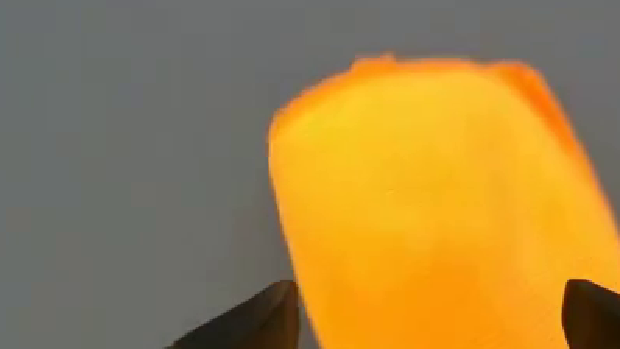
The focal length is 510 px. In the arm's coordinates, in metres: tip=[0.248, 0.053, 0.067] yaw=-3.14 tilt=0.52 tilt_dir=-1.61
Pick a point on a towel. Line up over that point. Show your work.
Towel: pixel (450, 260)
Going straight down, the gripper lands at: (419, 307)
Error right in the image ~ 0.009 m
Error up in the image ~ 0.013 m
Image right, in the arm's axes = (cos(yaw), sin(yaw)) = (cos(-3.14), sin(-3.14)) = (-1.000, -0.002)
Image up, in the arm's axes = (-sin(yaw), cos(yaw)) = (0.002, -1.000)
Move = error right * image right + error up * image up = 0.009 * (-1.000, -0.002) + 0.013 * (0.002, -1.000) = (-0.009, -0.013) m
Goal = tip + move = (0.248, 0.053) + (-0.009, -0.013) = (0.239, 0.040) m
Length of the move = sqrt((-0.009)**2 + (-0.013)**2) = 0.016 m
Lined up before moving (within 0.02 m)? 0.016 < 0.02, so yes
